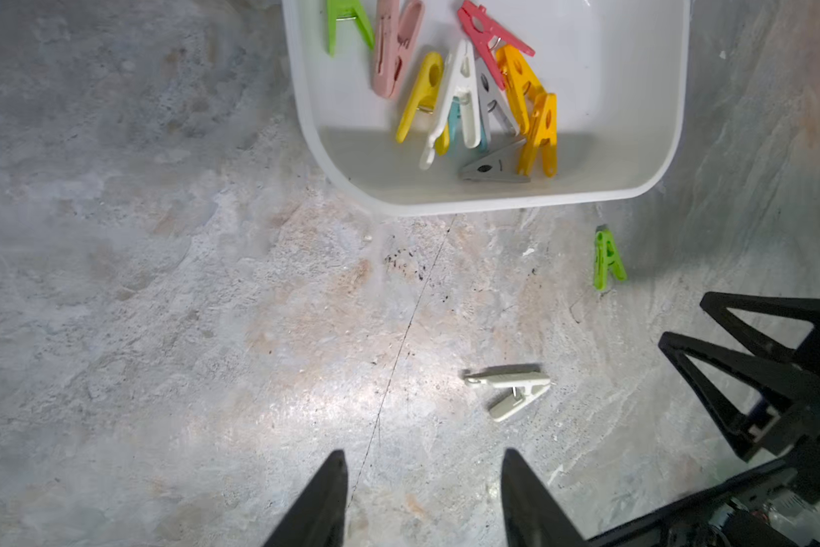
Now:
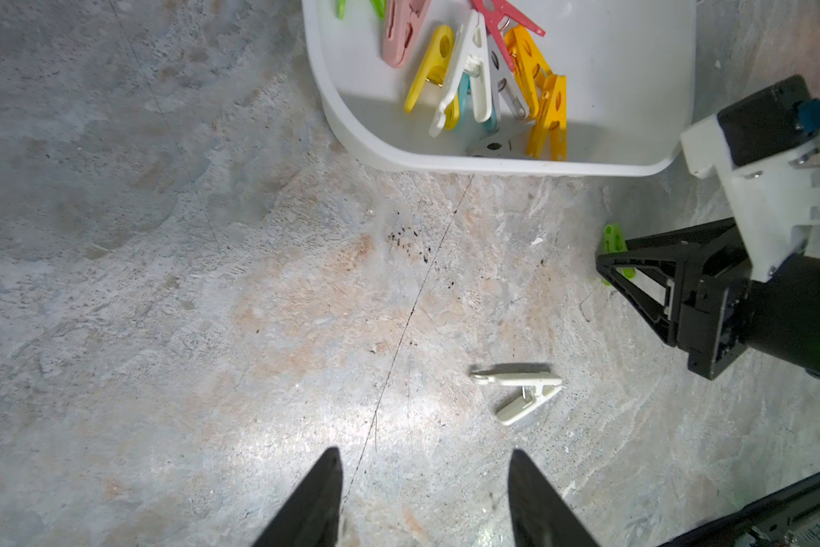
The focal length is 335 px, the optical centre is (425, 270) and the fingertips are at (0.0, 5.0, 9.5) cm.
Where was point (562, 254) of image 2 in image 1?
[553, 262]
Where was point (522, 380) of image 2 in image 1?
[512, 382]
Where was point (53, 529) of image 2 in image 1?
[114, 521]
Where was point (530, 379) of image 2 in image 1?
[519, 381]
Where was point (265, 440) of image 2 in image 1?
[282, 444]
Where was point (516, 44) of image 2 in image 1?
[506, 62]
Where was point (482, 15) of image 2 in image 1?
[470, 42]
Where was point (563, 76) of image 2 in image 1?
[553, 94]
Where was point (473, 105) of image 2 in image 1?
[463, 129]
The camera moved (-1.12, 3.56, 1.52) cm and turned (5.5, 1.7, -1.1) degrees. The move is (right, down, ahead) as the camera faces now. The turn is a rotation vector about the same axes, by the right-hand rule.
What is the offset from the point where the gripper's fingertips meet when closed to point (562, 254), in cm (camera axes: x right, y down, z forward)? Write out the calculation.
Same point in image 1: (553, 262)
Lens distortion: small
Corrected for the turn = (553, 262) rotated by (-5.5, -1.7, 1.1) degrees = (542, 296)
Shift in y = 296 - 254 = 42 px
Pixels from centre = 296 - 270 = 26 px
Depth = (focal length · move down - pixels from centre · move ahead) / shift = (335 · 3.56 - 26 · 1.52) / 42 = (1192.6 - 39.52) / 42 = 1153.08 / 42 = 27.5 cm
Right of the camera = (x - centre x) · depth / focal length = (562 - 425) · 27.5 / 335 = 11.2 cm
Down from the camera = (y - centre y) · depth / focal length = (254 - 270) · 27.5 / 335 = -1.3 cm
From the fingertips = (right, down, depth) - fingertips = (11.2, -1.3, 27.5) - (0.0, 5.0, 9.5) = (11.2, -6.3, 18.0) cm
Between the fingers? no
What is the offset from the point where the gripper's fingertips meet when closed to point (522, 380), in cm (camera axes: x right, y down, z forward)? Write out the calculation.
Same point in image 1: (512, 382)
Lens distortion: small
Corrected for the turn = (512, 382) rotated by (-5.5, -1.7, 1.1) degrees = (502, 420)
Shift in y = 420 - 380 = 40 px
Pixels from centre = 420 - 270 = 150 px
Depth = (focal length · move down - pixels from centre · move ahead) / shift = (335 · 3.56 - 150 · 1.52) / 40 = (1192.6 - 228) / 40 = 964.6 / 40 = 24.1 cm
Right of the camera ≈ 7.0 cm
Down from the camera ≈ 7.4 cm
From the fingertips = (right, down, depth) - fingertips = (7.0, 7.4, 24.1) - (0.0, 5.0, 9.5) = (7.0, 2.4, 14.6) cm
Between the fingers? no
